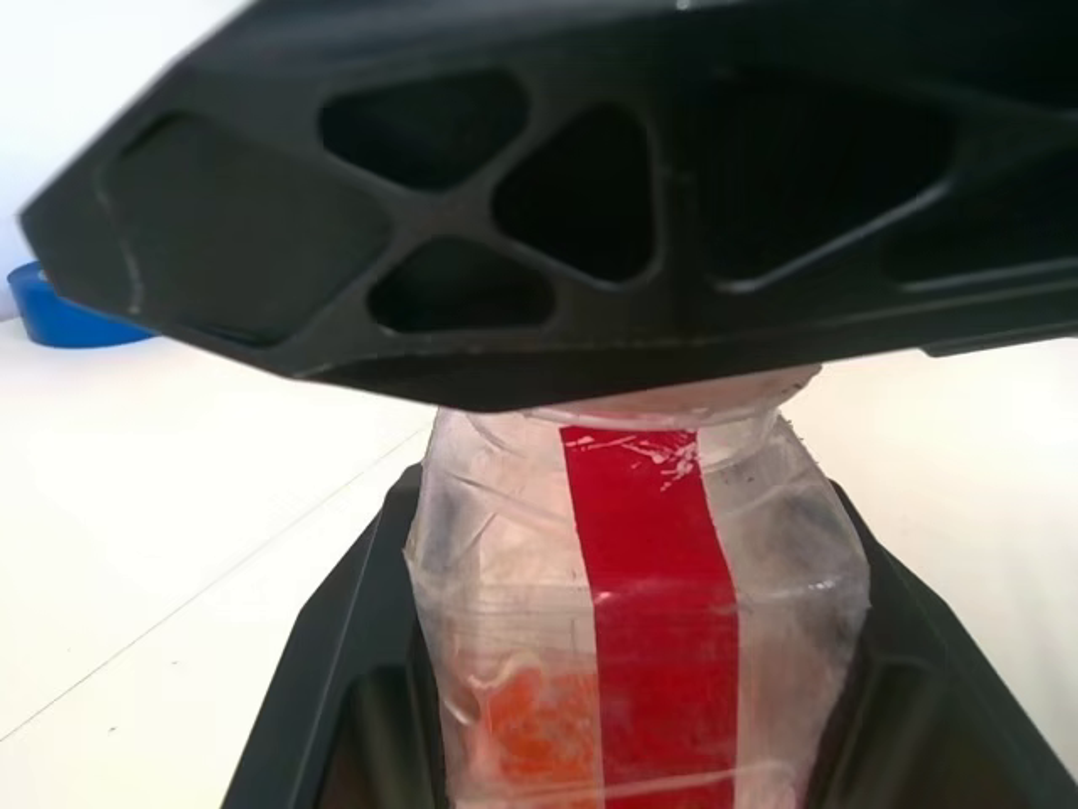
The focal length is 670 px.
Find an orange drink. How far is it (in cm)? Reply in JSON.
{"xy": [531, 735], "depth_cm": 6.2}
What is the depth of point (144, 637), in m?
0.24
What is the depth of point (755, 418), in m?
0.06
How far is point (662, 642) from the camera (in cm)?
5.8
